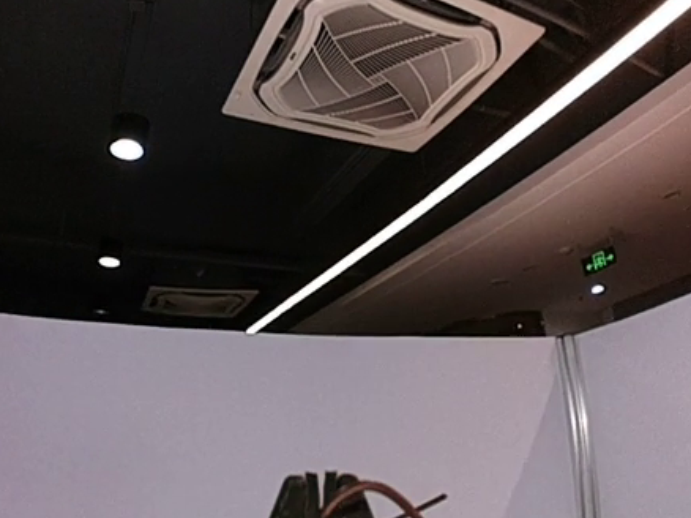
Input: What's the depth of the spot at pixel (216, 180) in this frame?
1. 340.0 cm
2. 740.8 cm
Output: 1.
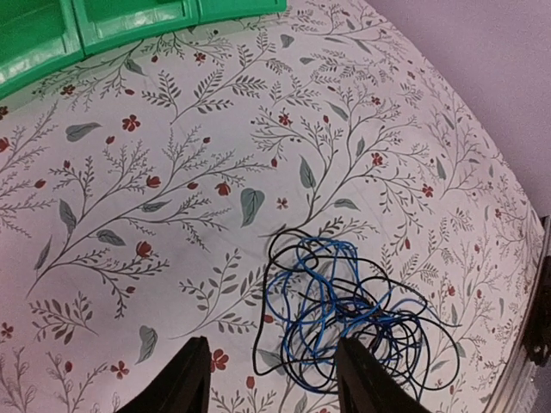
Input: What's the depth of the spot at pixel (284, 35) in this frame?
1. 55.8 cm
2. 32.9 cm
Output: 2.
